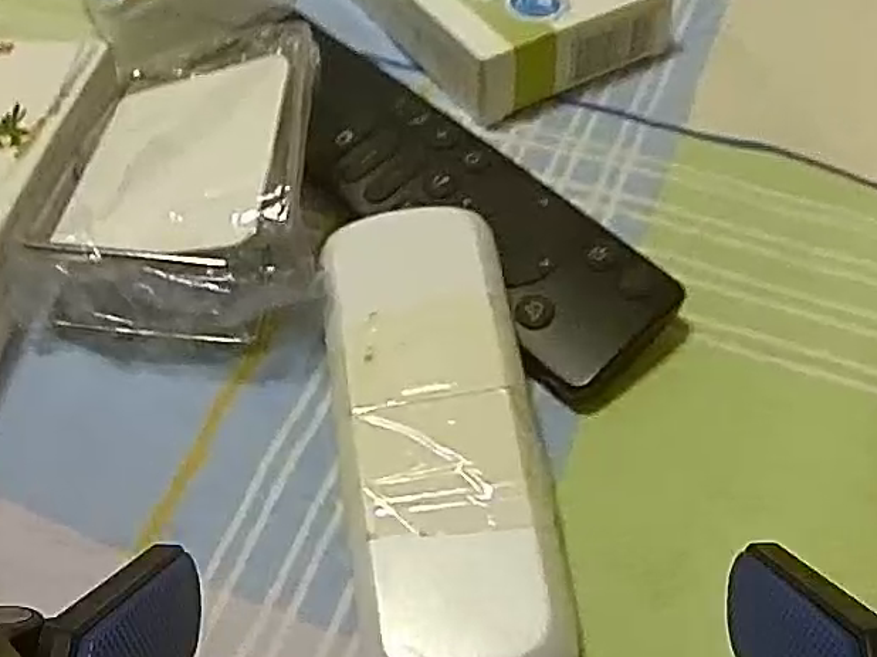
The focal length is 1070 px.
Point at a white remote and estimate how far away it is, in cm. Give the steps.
Position in the image: (451, 460)
Opposite edges: (339, 480), (546, 452)
Span in the image = √((546 - 339)² + (480 - 452)²) = 209 px
True span ≈ 4.0 cm
Depth = focal length · true span / span in the image = 1070 · 4.0 / 209 = 20.5 cm
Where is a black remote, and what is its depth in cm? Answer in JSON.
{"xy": [501, 212], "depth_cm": 25.4}
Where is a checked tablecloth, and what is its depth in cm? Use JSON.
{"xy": [813, 91], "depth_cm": 31.2}
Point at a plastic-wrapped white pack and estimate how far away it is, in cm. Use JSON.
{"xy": [189, 190], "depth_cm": 23.0}
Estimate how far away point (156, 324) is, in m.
0.231
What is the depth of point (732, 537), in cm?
21.4
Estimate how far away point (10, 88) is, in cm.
26.7
